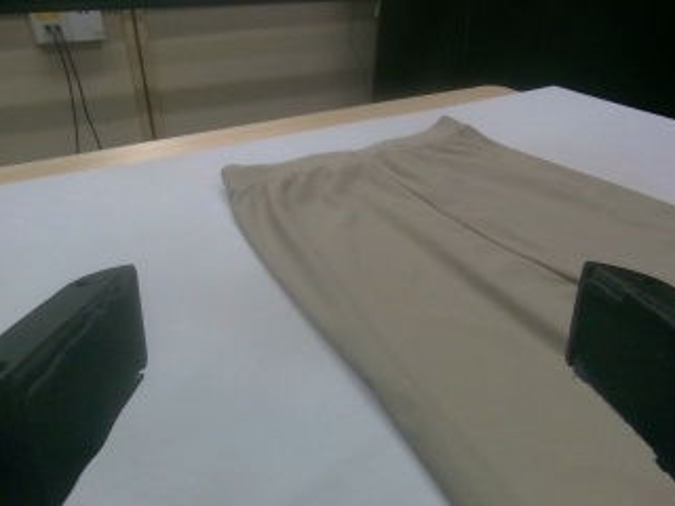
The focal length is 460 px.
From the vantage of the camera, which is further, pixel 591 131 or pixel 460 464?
pixel 591 131

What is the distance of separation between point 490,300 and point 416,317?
47mm

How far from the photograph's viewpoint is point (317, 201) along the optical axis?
0.35 m

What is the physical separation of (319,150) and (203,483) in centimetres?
32.7

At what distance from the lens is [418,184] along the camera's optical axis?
1.262 feet

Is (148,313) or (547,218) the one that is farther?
(547,218)

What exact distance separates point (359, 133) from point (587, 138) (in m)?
0.25

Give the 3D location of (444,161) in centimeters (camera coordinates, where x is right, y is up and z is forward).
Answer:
(9.7, 8.4, 42.7)

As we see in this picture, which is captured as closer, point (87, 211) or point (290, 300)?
point (290, 300)

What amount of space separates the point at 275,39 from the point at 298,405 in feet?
5.43

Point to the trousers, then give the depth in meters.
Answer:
[454, 254], 0.306 meters

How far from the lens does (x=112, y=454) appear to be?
179mm

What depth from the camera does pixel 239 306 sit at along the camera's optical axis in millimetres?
254

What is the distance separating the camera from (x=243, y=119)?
1.69 m

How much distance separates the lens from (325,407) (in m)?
0.20

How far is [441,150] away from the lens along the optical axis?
0.45m

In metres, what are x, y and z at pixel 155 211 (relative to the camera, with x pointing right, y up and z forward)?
(-0.135, 0.030, 0.330)

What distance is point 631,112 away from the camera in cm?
58.9
